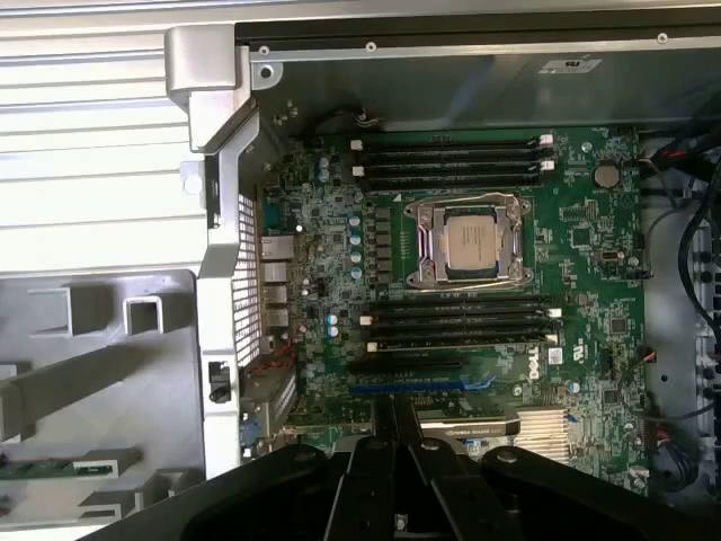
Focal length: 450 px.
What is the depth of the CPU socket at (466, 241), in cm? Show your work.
Actual size ~ 8.3 cm
Edge pixels: (418, 243), (522, 240)
Size in the image = sqrt((522 - 418)**2 + (243 - 240)**2) = 104 px
Distance = focal length * actual size / size in the image = 450 * 8.3 / 104 = 35.9 cm
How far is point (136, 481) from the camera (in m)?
0.375
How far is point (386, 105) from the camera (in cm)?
30.7
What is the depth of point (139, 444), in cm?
37.6
